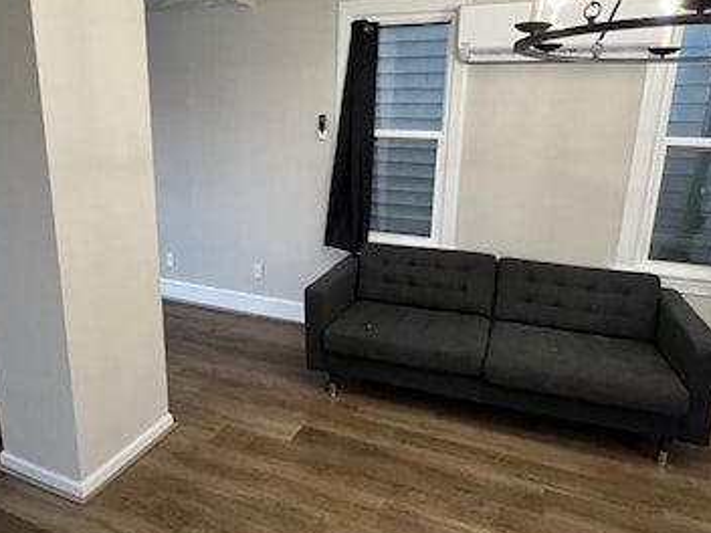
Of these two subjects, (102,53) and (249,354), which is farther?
(249,354)

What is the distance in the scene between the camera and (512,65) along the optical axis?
299cm

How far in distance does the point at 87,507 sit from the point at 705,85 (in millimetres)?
3669

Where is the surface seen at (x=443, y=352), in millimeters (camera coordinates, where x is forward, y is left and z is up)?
(2647, -439, -431)

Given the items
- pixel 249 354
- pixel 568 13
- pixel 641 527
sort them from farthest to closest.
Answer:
pixel 249 354, pixel 568 13, pixel 641 527

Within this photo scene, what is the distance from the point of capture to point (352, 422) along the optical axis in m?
2.73

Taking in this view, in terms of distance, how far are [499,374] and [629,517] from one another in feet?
2.45

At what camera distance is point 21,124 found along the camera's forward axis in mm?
1694

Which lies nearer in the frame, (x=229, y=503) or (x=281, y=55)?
(x=229, y=503)

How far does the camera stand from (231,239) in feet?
13.2

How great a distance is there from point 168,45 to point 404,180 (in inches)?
84.1

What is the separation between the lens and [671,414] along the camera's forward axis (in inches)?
93.4

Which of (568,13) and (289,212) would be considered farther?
(289,212)

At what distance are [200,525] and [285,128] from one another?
2.59 m

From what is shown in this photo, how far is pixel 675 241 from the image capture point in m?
3.06

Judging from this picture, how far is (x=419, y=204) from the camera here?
11.5 feet

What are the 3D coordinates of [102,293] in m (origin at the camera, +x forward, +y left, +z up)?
(2.04, 1.06, -0.11)

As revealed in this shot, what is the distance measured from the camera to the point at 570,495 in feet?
7.52

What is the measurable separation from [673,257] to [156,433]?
305cm

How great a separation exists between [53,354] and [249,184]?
7.07 feet

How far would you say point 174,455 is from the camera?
2417 mm

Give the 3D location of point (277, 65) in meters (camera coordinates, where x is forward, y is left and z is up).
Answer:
(3.51, 0.57, 1.45)

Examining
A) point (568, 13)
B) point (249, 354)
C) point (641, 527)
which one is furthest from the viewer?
point (249, 354)
